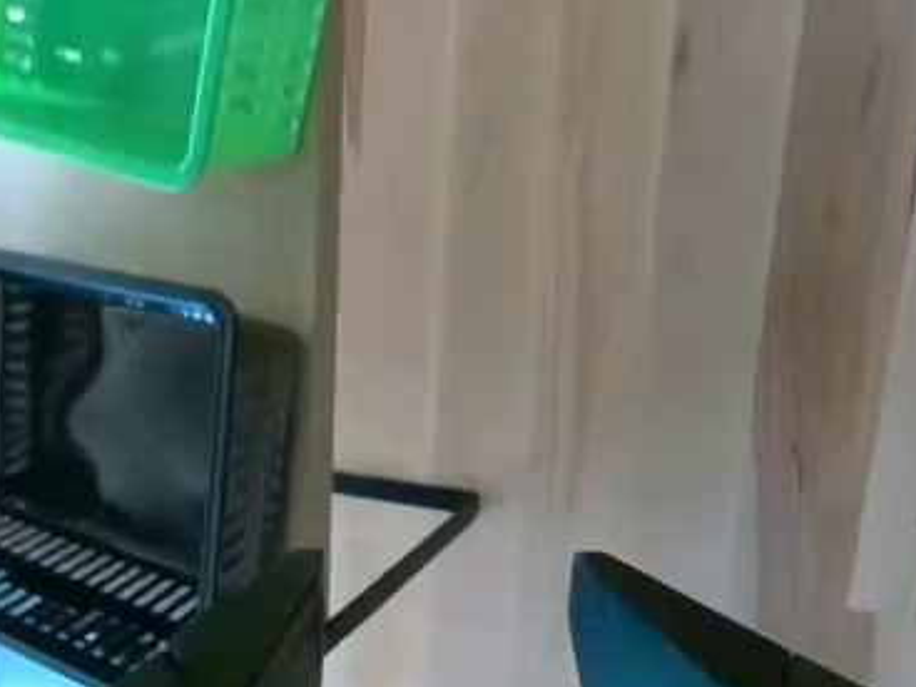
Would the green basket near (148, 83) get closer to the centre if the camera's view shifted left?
yes
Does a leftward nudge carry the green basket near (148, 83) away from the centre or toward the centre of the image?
away from the centre
